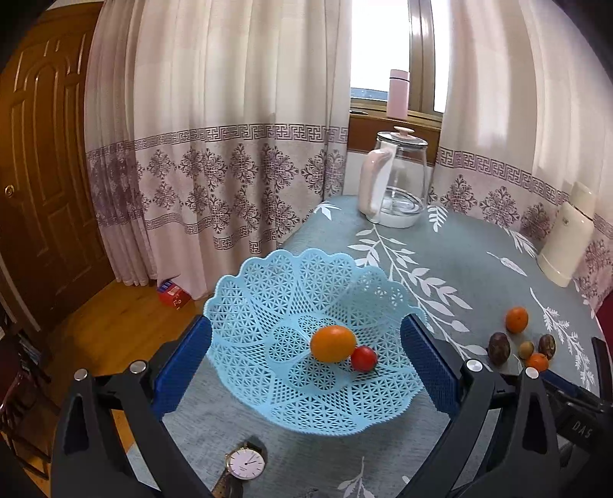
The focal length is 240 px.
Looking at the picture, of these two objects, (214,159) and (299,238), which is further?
(214,159)

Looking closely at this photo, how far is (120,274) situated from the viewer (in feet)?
3.905

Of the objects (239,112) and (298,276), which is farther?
(239,112)

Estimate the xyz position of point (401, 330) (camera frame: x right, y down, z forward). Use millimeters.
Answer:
(50, 41, 109)

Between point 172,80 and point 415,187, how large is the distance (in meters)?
0.913

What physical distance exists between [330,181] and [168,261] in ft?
3.150

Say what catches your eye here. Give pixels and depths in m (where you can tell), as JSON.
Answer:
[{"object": "watch", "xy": [245, 464]}, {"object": "basket", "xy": [268, 291], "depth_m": 0.270}]

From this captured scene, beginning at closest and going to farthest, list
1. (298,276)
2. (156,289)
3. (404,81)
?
(298,276), (404,81), (156,289)

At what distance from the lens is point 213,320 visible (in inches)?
7.57

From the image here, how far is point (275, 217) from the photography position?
0.788m

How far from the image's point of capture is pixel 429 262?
37.0cm

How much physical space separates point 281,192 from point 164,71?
29.75 inches

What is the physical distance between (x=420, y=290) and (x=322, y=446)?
253 millimetres

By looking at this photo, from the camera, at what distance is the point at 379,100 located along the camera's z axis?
2.212 ft

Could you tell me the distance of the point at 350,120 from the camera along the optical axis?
0.607m

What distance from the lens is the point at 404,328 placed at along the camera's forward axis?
10.6 centimetres

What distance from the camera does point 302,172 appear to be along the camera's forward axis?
0.669 m

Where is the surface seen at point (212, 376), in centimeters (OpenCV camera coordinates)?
(-9.2, 12.6, 19.9)
